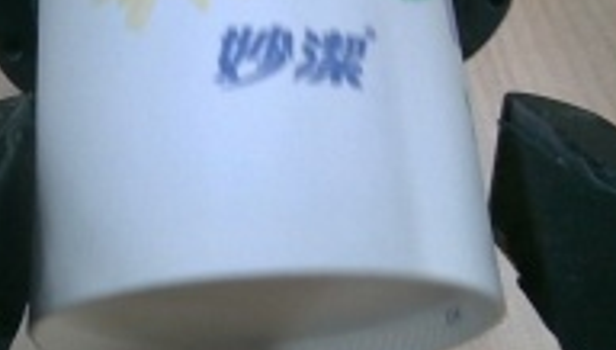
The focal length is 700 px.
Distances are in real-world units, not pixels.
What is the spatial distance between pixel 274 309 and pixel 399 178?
19mm

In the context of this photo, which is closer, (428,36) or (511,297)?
(428,36)

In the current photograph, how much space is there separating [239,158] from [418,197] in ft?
0.058

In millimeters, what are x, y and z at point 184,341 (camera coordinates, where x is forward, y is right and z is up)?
(84, -15, -20)

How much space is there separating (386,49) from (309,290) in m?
0.024

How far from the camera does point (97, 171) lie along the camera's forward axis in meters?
0.066

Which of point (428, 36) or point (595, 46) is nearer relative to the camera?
point (428, 36)

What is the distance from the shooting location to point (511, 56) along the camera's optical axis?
0.215m

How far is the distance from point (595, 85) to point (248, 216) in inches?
6.87

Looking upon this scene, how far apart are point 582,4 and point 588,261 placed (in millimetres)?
164

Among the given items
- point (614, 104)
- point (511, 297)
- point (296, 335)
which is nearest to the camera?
point (296, 335)

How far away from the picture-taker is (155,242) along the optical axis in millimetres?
63

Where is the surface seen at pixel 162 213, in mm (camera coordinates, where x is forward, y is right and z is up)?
(63, -13, -3)

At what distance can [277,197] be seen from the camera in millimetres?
62

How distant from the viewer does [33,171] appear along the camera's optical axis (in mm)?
75

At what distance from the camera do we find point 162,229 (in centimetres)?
6.3

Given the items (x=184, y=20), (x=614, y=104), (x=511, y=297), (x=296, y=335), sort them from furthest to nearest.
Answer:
(x=614, y=104) → (x=511, y=297) → (x=296, y=335) → (x=184, y=20)

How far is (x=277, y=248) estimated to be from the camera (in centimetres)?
6.2

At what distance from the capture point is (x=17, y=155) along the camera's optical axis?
0.071 m

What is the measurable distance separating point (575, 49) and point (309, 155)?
175mm

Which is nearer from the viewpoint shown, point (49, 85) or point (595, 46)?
point (49, 85)

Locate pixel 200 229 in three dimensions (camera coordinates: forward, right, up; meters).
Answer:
(0.062, -0.010, -0.005)

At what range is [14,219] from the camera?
0.071 meters
